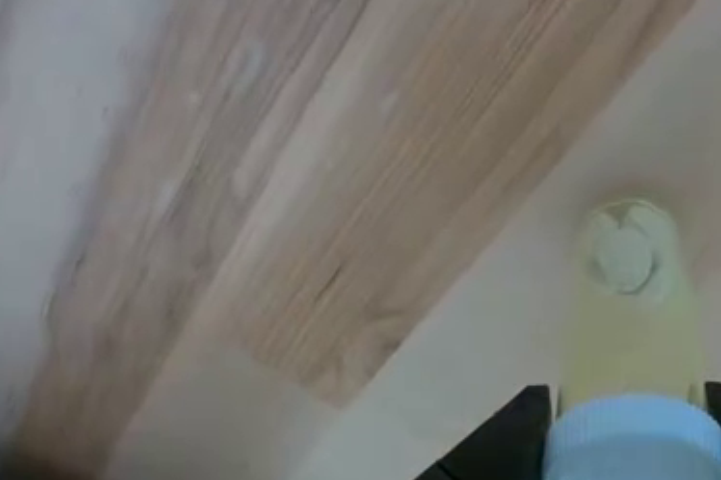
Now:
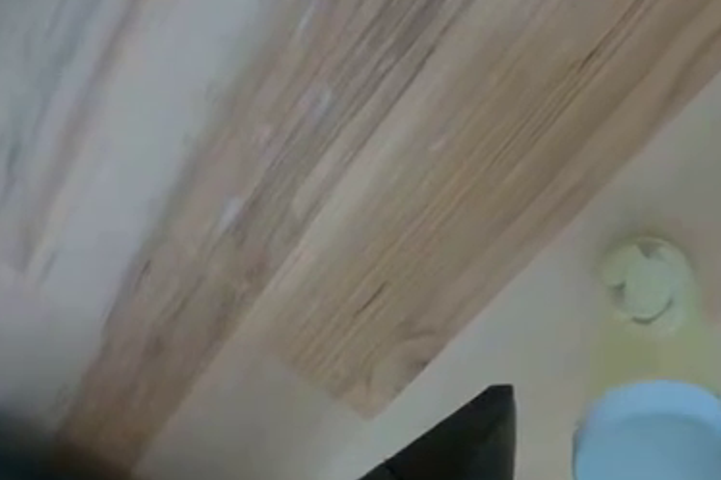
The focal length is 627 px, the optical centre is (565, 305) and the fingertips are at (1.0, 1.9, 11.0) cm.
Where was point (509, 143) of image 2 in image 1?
[469, 94]
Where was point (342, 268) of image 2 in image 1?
[296, 249]
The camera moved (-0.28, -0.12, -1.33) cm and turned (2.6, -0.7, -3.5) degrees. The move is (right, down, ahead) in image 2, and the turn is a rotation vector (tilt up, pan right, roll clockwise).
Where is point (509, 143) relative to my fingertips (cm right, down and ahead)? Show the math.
In image 1: (469, 94)
Lens distortion: small
Without the rotation = (469, 94) rotated by (-2.6, 0.7, 3.5) degrees = (490, 120)
Shift in y = 120 - 143 = -23 px
Pixels from centre = 120 - 305 = -185 px
Depth = (focal length × move down - pixels from centre × move ahead) / shift = (627 × (-0.12) - (-185) × (-1.33)) / (-23) = (-75.24 - 246.05) / (-23) = -321.29 / (-23) = 14.0 cm
Right of the camera = (x - centre x) × depth / focal length = (509 - 565) × 14.0 / 627 = -1.3 cm
Down from the camera = (y - centre y) × depth / focal length = (143 - 305) × 14.0 / 627 = -3.6 cm
Offset = (right, down, depth) - fingertips = (-1.3, -3.6, 14.0) - (1.0, 1.9, 11.0) = (-2.3, -5.5, 3.0) cm
Would the fingertips close on that exact spot? no
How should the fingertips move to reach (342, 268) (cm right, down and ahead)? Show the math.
In image 1: (296, 249)
Lens distortion: small
Without the rotation = (296, 249) rotated by (-2.6, 0.7, 3.5) degrees = (309, 262)
Shift in x = 309 - 342 = -33 px
Pixels from centre = 309 - 565 = -256 px
Depth = (focal length × move right - pixels from centre × move ahead) / shift = (627 × (-0.28) - (-256) × (-1.33)) / (-33) = (-175.56 - 340.48) / (-33) = -516.04 / (-33) = 15.6 cm
Right of the camera = (x - centre x) × depth / focal length = (342 - 565) × 15.6 / 627 = -5.5 cm
Down from the camera = (y - centre y) × depth / focal length = (268 - 305) × 15.6 / 627 = -0.9 cm
Offset = (right, down, depth) - fingertips = (-5.5, -0.9, 15.6) - (1.0, 1.9, 11.0) = (-6.5, -2.8, 4.6) cm
Would the fingertips close on that exact spot? no
